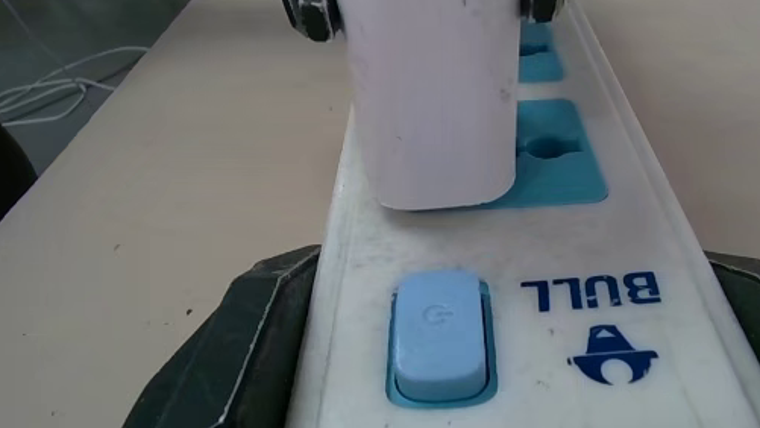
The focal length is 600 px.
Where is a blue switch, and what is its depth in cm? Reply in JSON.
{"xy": [437, 322], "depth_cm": 7.3}
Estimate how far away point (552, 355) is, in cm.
7.2
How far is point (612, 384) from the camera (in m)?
0.07
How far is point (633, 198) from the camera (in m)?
0.09
